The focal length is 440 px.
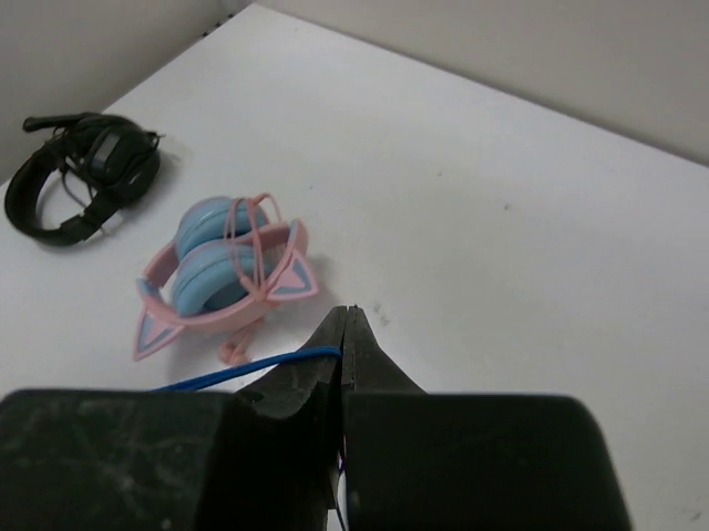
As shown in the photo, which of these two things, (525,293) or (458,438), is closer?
(458,438)

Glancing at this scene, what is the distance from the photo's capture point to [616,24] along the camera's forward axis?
0.39 m

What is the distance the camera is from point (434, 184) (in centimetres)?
46.3

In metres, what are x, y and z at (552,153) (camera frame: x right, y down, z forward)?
(0.199, -0.116, 0.458)

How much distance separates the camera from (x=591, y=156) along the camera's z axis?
447 millimetres

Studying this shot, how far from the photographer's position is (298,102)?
1.877 feet

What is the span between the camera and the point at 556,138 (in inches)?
18.35

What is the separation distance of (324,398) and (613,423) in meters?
0.33

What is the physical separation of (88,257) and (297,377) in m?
0.51

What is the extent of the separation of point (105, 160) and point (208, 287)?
234 millimetres

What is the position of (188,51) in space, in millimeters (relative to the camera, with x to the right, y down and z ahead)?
(-279, -335, 684)

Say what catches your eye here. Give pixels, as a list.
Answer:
- blue cable (257, 364)

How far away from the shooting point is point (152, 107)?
0.62 meters

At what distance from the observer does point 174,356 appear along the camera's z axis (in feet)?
1.34

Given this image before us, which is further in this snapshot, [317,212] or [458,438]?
[317,212]

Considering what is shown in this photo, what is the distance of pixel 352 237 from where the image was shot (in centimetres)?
44.5

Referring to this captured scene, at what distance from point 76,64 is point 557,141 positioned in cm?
67.2

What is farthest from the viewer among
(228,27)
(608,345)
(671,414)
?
(228,27)
